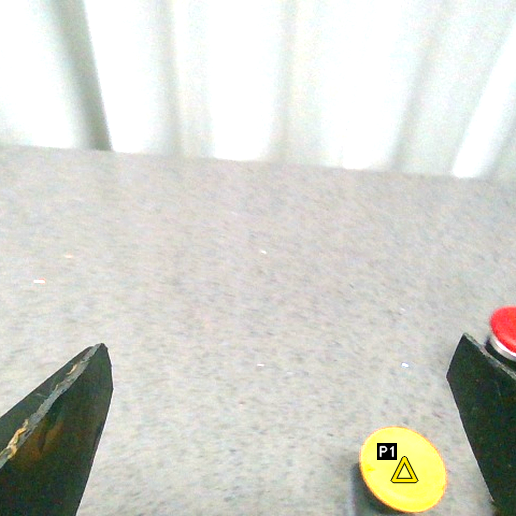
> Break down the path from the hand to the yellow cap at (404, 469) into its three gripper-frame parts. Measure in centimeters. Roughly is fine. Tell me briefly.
7cm to the right, 11cm down and 5cm forward, gripper frame.
